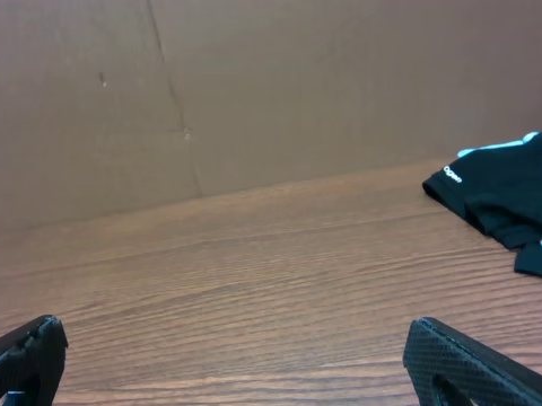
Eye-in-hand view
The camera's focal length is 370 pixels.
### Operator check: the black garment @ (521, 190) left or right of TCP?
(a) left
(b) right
b

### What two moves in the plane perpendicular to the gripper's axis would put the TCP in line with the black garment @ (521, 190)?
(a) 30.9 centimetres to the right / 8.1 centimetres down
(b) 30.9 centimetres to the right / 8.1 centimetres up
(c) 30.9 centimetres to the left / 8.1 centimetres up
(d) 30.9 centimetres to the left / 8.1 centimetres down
a

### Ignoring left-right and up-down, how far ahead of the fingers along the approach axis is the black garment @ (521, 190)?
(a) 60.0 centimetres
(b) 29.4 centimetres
b

